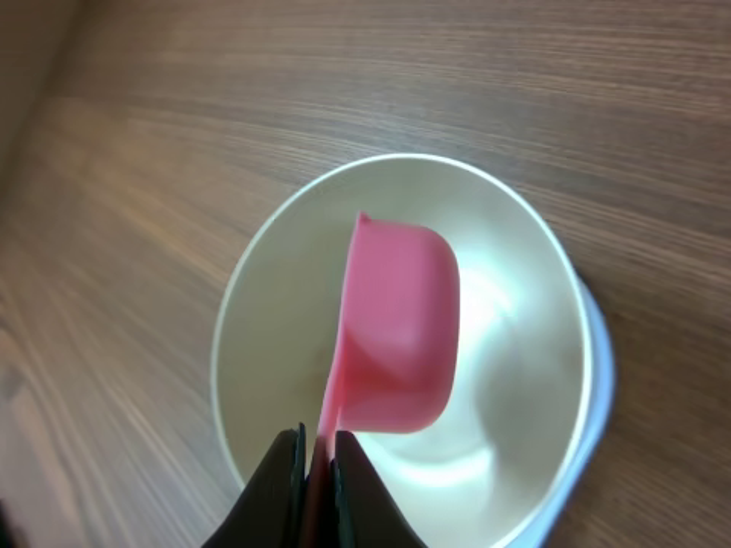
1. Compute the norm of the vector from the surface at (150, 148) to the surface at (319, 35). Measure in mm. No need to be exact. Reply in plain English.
Just about 227 millimeters.
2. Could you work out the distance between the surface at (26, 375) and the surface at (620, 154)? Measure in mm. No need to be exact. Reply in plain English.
roughly 620 millimeters
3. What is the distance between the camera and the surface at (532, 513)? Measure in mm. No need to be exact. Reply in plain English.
It's roughly 152 millimeters from the lens.
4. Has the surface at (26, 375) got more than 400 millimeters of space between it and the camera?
Yes
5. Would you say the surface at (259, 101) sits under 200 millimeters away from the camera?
No
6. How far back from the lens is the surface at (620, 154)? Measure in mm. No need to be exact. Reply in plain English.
265 millimeters.
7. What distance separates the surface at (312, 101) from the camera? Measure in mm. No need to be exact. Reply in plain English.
I'd estimate 394 millimeters.
